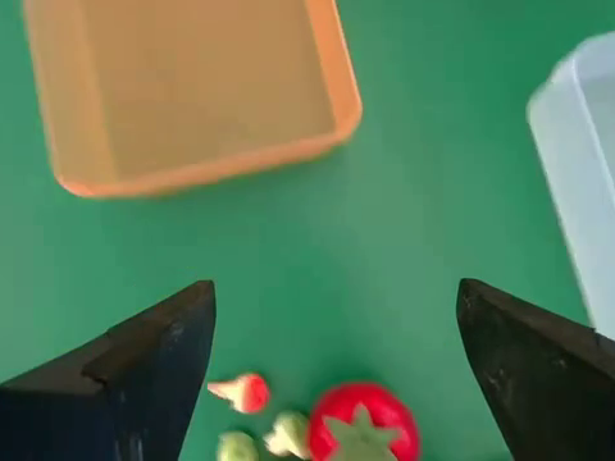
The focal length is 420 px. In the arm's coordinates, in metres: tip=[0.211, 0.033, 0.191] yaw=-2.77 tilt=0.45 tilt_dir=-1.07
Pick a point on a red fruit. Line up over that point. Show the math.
Red fruit: at (349, 398)
Where the gripper would land: (330, 277)
Error right in the picture: about 0.011 m
Error up in the picture: about -0.075 m
Picture right, in the arm's axes = (cos(yaw), sin(yaw)) = (cos(-2.77), sin(-2.77)) = (-0.932, -0.363)
Picture up, in the arm's axes = (-sin(yaw), cos(yaw)) = (0.363, -0.932)
Move = error right * picture right + error up * picture up = 0.011 * (-0.932, -0.363) + (-0.075) * (0.363, -0.932) = (-0.037, 0.066) m
Target = tip + move = (0.211, 0.033) + (-0.037, 0.066) = (0.174, 0.099) m
Length of the move = sqrt((-0.037)^2 + 0.066^2) = 0.076 m
Already lined up (within 0.02 m)? 0.076 >= 0.02, so no
